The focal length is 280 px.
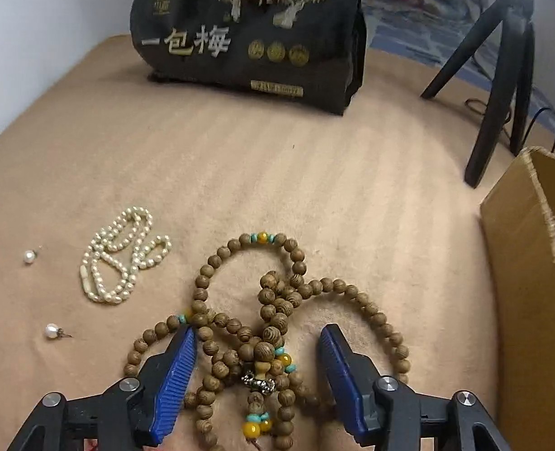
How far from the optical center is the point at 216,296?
124 millimetres

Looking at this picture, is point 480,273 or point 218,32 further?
point 218,32

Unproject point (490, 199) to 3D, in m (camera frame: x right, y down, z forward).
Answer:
(0.136, -0.021, 0.139)

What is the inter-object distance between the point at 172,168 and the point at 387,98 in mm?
206

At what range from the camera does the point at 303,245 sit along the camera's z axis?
141 millimetres

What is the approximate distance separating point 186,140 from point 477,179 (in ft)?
0.739

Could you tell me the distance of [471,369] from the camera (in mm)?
100

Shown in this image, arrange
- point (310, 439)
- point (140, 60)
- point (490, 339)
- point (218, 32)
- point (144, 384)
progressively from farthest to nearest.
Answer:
1. point (140, 60)
2. point (218, 32)
3. point (490, 339)
4. point (310, 439)
5. point (144, 384)

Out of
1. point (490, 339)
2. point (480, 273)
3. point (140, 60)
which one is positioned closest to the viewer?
point (490, 339)

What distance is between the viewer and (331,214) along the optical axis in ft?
0.500

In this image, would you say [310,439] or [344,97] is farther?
[344,97]

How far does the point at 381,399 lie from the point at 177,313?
9.5 cm

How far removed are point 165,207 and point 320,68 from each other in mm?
149

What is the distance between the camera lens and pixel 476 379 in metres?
0.097

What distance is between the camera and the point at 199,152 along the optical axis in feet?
0.604

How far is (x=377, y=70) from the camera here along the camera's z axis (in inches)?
10.88

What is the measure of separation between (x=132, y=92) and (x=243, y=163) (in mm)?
193

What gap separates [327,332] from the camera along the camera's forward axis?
0.346 ft

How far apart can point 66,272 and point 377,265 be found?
177 millimetres

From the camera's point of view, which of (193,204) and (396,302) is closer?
(396,302)

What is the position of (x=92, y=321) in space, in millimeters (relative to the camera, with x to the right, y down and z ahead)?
(-96, 47, 115)

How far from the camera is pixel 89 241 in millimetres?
143

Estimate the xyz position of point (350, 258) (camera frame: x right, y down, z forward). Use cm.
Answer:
(3.7, 1.6, 13.7)
